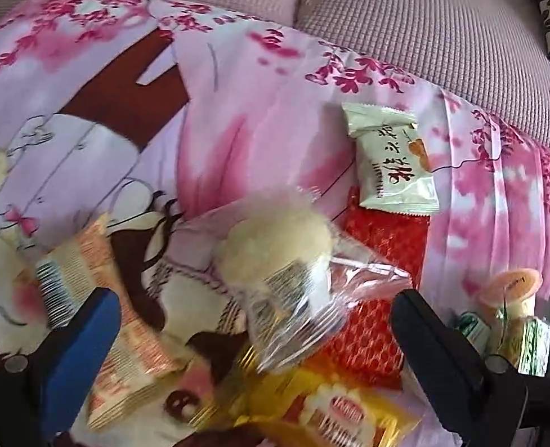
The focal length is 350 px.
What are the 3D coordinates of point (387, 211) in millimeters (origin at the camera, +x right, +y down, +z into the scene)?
(73, -7, 215)

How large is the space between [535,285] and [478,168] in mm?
114

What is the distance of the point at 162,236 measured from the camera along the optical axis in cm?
19.0

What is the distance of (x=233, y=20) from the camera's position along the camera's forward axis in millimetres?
274

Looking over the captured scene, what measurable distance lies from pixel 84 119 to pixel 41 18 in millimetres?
166

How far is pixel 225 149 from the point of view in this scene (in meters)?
0.214

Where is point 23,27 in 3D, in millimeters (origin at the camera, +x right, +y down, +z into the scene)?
(-244, -186, 229)

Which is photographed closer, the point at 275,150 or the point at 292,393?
the point at 292,393

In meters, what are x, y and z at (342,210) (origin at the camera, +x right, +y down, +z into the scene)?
(0.043, -0.008, 0.218)

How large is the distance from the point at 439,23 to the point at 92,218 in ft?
1.352

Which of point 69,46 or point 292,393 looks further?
point 69,46

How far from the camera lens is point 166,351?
154 millimetres

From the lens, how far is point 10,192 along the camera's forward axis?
0.566ft

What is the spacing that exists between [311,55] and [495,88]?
0.220m

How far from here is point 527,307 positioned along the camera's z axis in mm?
170

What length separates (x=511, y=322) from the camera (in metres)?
0.163

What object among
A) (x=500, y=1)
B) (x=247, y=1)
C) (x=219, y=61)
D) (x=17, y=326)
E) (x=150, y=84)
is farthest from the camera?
(x=500, y=1)

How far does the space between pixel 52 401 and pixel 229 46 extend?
269 mm

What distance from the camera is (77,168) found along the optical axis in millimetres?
188

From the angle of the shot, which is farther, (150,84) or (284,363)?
(150,84)

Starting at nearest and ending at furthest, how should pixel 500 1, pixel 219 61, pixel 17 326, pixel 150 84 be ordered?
pixel 17 326
pixel 150 84
pixel 219 61
pixel 500 1

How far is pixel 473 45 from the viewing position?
322 millimetres

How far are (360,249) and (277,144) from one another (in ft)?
0.345
